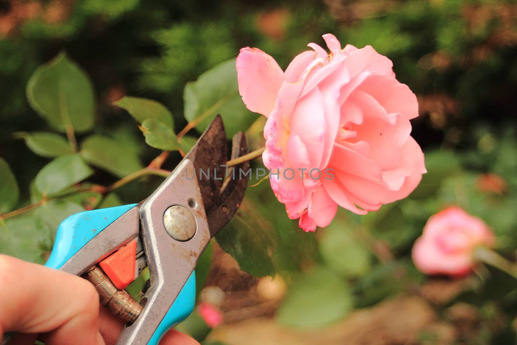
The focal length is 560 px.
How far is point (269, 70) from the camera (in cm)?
26.6
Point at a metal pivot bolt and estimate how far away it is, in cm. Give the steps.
Position in the image: (179, 223)
Endpoints: (170, 207), (189, 239)
Apparent size = √((189 - 170)² + (239 - 207)²) = 37 px
True size ≈ 1.9 cm
Depth = focal length × true size / apparent size = 560 × 1.9 / 37 = 28.8 cm
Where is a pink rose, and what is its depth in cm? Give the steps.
Position in the image: (332, 130)
Endpoints: (248, 47), (390, 201)
Apparent size = √((390 - 248)² + (201 - 47)²) = 209 px
True size ≈ 9.7 cm
Depth = focal length × true size / apparent size = 560 × 9.7 / 209 = 26.0 cm
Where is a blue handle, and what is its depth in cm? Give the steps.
Position in the image: (81, 231)
Endpoints: (45, 264), (136, 204)
Apparent size = √((136 - 45)² + (264 - 204)²) = 109 px
True size ≈ 5.0 cm
Depth = focal length × true size / apparent size = 560 × 5.0 / 109 = 25.7 cm
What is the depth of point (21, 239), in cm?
29.9
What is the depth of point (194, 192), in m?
0.293
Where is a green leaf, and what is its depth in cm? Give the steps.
Position in the image: (62, 94)
Endpoints: (42, 65), (86, 130)
Apparent size = √((86 - 42)² + (130 - 65)²) = 78 px
True size ≈ 5.4 cm
Depth = focal length × true size / apparent size = 560 × 5.4 / 78 = 38.8 cm
